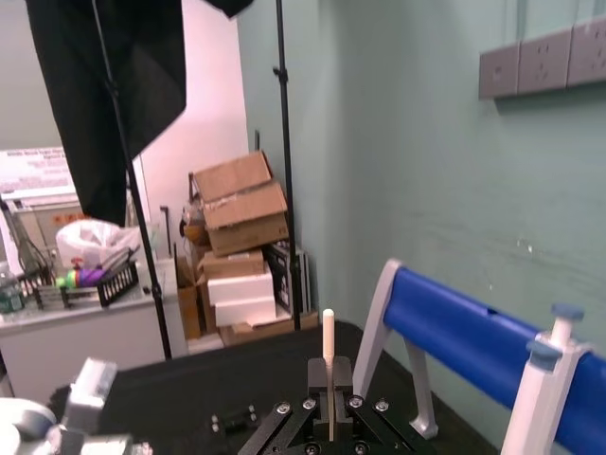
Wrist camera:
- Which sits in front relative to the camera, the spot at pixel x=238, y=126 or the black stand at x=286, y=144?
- The black stand at x=286, y=144.
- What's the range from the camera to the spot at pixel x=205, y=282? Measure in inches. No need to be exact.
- 71 inches.
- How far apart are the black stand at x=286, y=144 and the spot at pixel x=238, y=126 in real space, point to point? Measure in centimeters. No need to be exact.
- 161 centimeters.
